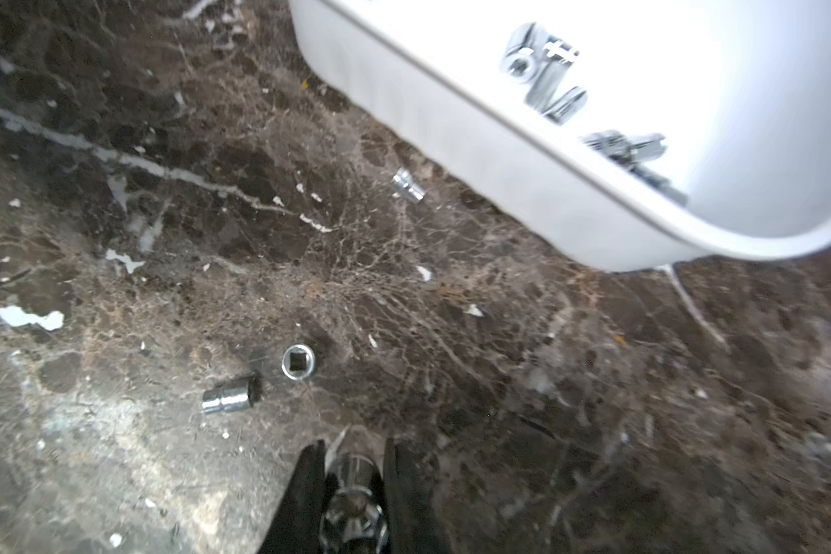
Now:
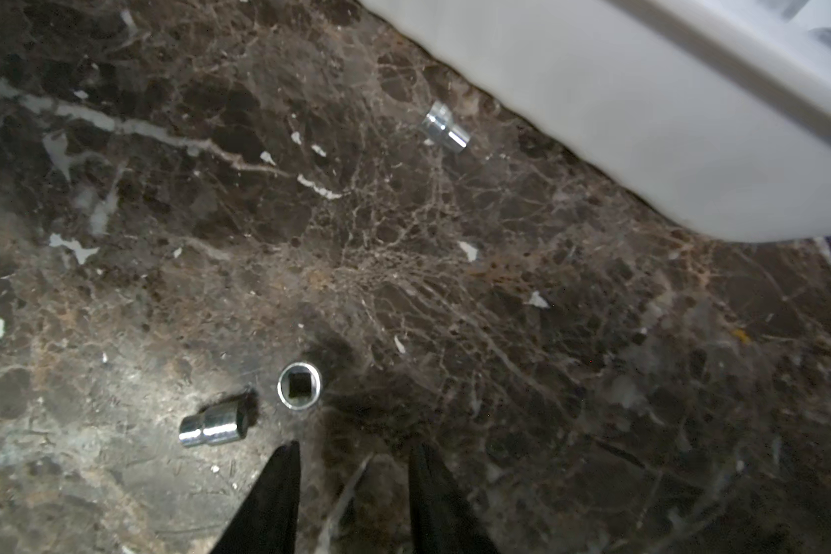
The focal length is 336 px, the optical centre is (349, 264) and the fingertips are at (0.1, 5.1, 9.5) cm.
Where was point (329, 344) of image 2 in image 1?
[319, 340]
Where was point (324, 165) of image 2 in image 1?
[319, 208]
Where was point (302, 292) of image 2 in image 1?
[300, 299]
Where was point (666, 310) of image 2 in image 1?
[567, 320]
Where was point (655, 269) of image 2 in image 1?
[559, 290]
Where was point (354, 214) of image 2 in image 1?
[341, 244]
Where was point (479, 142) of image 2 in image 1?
[432, 196]
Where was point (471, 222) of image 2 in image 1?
[426, 253]
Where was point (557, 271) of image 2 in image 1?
[488, 290]
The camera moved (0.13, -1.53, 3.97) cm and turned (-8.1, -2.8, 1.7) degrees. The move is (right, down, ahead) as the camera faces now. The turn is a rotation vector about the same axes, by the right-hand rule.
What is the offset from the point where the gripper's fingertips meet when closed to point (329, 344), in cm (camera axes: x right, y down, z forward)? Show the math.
Same point in image 1: (319, 340)
Lens distortion: small
With the camera's turn undone = (319, 340) rotated by (8.1, 2.8, -1.7) degrees = (337, 292)
Disparity in y = 292 - 344 = -52 px
Pixels from centre = 292 - 264 = 28 px
Depth = (focal length * move down - pixels from centre * move ahead) / disparity = (336 * (-1.53) - 28 * 3.97) / (-52) = (-514.08 - 111.16) / (-52) = -625.24 / (-52) = 12.0 cm
Right of the camera: about -0.7 cm
Down from the camera: about 2.7 cm
From the fingertips = (right, down, depth) - fingertips = (-0.7, 2.7, 12.0) - (0.1, 5.1, 9.5) = (-0.8, -2.4, 2.5) cm
Between the fingers? no
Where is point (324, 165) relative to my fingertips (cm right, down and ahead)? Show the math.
Same point in image 1: (319, 208)
Lens distortion: small
With the camera's turn undone = (319, 208) rotated by (8.1, 2.8, -1.7) degrees = (332, 159)
Disparity in x = 332 - 324 = 8 px, too small to triangulate
Depth by eye: about 12.3 cm
Right of the camera: about -0.9 cm
Down from the camera: about -3.4 cm
From the fingertips = (right, down, depth) - fingertips = (-0.9, -3.4, 12.3) - (0.1, 5.1, 9.5) = (-1.0, -8.5, 2.8) cm
Between the fingers? no
